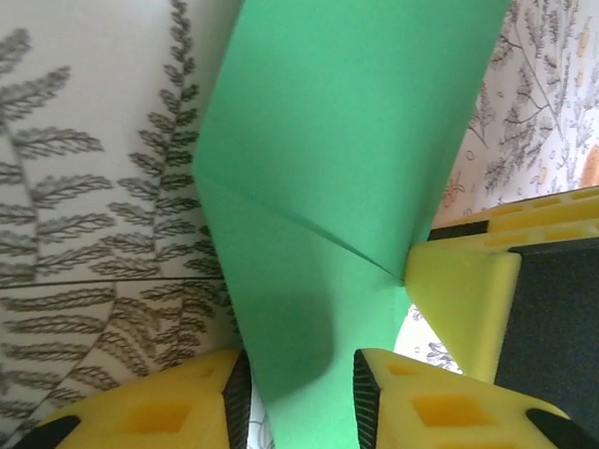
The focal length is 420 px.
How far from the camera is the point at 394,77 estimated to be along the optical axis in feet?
0.334

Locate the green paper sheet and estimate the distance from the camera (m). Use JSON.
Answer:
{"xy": [356, 114], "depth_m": 0.096}

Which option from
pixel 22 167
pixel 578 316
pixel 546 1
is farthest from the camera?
pixel 546 1

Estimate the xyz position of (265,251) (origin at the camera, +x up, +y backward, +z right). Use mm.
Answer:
(-5, -88, -7)

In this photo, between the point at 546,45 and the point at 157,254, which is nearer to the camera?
the point at 157,254

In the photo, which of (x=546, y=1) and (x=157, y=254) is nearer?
(x=157, y=254)

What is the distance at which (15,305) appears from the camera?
0.061 m

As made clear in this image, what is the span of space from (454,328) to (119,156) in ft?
0.285

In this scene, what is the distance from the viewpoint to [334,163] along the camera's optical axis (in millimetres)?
95

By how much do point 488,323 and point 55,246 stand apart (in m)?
0.089

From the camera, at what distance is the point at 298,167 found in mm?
89

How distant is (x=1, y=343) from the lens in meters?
0.061

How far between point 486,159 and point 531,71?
44 mm

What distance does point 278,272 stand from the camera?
9.2cm

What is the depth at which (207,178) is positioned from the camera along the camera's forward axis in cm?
7.6

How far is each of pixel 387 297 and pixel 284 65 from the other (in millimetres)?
72

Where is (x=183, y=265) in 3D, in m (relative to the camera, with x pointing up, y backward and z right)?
(-0.008, -0.079, -0.022)

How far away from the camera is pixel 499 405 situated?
6.6 cm
